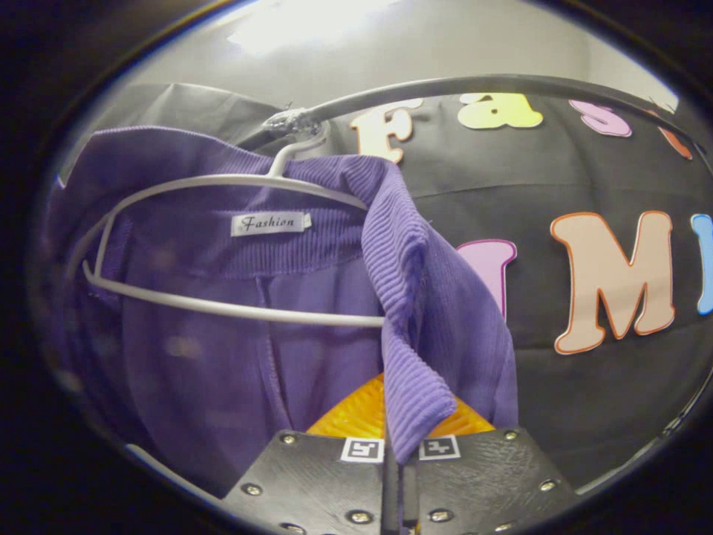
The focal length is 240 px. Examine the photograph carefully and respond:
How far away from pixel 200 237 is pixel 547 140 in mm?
666

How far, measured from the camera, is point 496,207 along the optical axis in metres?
0.395

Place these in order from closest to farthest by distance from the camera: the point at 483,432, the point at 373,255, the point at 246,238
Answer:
the point at 483,432 → the point at 373,255 → the point at 246,238

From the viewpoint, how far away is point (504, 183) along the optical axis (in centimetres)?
39.2

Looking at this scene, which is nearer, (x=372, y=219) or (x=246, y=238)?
(x=372, y=219)

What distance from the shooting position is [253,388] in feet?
0.435

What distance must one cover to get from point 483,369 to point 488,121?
25.67 inches

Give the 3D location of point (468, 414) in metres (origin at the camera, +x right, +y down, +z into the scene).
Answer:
(0.046, 0.075, 0.077)

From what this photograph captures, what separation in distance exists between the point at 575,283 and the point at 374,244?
397 millimetres

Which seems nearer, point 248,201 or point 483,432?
point 483,432

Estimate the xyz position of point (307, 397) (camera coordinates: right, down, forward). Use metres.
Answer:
(-0.037, 0.097, 0.134)

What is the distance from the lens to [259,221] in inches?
6.13

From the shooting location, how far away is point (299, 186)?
0.153 metres

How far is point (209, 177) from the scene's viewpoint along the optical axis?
13.3 centimetres

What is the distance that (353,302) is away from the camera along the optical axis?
156 mm

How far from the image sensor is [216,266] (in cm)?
14.7

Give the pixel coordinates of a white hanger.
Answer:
[238, 313]

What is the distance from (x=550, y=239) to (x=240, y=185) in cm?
46.7
